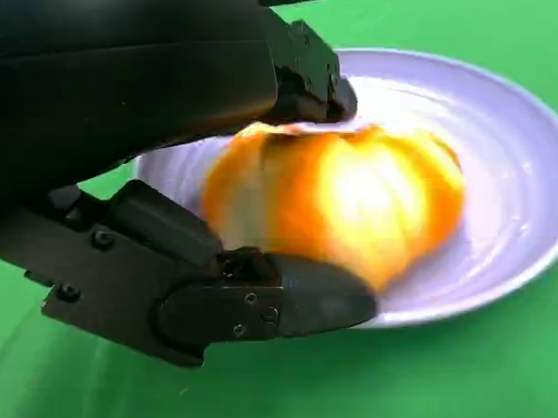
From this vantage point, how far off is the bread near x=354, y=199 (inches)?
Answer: 4.8 in
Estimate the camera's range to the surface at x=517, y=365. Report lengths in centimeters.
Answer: 11.4 cm
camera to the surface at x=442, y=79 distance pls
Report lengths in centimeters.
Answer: 20.7 cm
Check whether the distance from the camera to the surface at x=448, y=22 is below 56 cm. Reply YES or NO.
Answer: YES
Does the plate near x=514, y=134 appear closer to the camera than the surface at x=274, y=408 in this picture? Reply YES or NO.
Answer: NO
